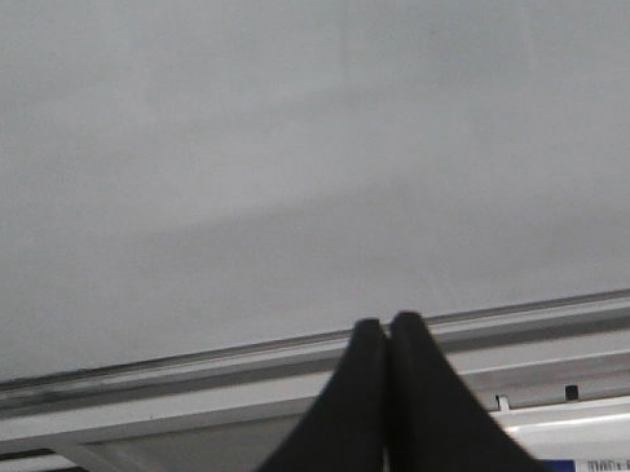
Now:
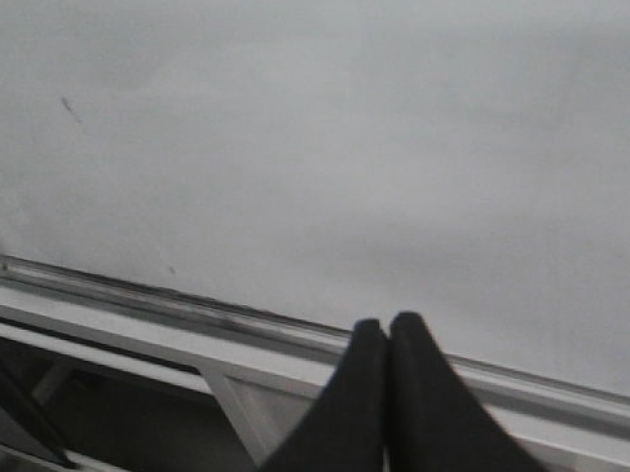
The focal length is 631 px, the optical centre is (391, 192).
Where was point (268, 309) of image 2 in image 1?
[80, 367]
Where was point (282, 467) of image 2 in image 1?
on the gripper
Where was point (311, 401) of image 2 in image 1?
[176, 434]
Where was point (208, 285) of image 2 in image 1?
[9, 366]
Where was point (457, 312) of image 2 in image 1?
[251, 302]
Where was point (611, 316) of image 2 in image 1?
[376, 256]
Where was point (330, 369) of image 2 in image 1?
[175, 397]
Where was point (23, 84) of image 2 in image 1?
out of view
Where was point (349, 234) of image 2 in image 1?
[110, 269]
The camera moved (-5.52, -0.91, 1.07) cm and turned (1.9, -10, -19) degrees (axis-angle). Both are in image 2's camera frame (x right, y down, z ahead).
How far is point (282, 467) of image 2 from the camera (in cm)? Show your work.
Match in image 1: it moves with the camera, so can't triangulate
Estimated depth ~ 7.0 cm
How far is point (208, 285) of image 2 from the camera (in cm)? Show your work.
Match in image 1: (9, 366)
Lens distortion: small
Without the rotation = (9, 366) rotated by (-1.9, 10, 19) degrees = (108, 266)
Parallax in x = 108 - 208 = -100 px
Pixels from centre = 108 - 391 = -283 px
Depth = (focal length * move right - pixels from centre * move ahead) / parallax = (631 * (-5.52) - (-283) * 1.07) / (-100) = (-3483.12 - (-302.81)) / (-100) = -3180.31 / (-100) = 31.8 cm
